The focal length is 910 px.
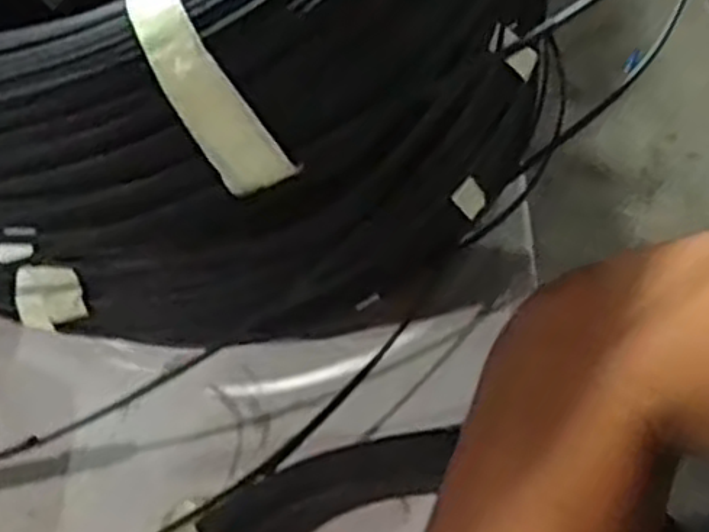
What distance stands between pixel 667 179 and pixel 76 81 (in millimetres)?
1144

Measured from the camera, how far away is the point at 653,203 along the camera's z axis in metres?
1.26

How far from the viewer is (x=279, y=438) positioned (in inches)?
17.07

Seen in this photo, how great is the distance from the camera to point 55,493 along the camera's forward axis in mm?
448

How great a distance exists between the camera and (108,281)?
0.33 m

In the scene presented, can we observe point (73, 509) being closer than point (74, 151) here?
No

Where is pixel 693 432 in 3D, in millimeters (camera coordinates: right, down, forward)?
(110, 54, 289)

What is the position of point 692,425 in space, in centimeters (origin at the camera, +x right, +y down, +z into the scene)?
(10.9, 5.2, 28.7)

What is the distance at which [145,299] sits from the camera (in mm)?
339

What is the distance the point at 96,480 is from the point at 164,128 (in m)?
0.25

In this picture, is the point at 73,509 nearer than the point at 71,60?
No

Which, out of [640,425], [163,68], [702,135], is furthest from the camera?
[702,135]

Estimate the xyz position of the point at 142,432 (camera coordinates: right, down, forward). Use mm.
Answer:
(-97, 77, 452)

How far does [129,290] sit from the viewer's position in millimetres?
336

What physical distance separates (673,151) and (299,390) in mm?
1006

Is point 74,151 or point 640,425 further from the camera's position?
point 640,425

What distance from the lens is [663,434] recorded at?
29.2 centimetres

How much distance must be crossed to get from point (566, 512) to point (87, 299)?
0.585ft

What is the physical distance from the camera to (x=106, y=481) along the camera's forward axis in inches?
17.52

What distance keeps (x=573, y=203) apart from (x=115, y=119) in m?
1.13

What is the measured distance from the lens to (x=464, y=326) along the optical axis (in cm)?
43.2

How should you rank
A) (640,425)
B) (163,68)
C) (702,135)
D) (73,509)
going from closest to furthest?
(163,68) → (640,425) → (73,509) → (702,135)

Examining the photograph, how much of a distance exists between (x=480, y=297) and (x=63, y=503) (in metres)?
0.21
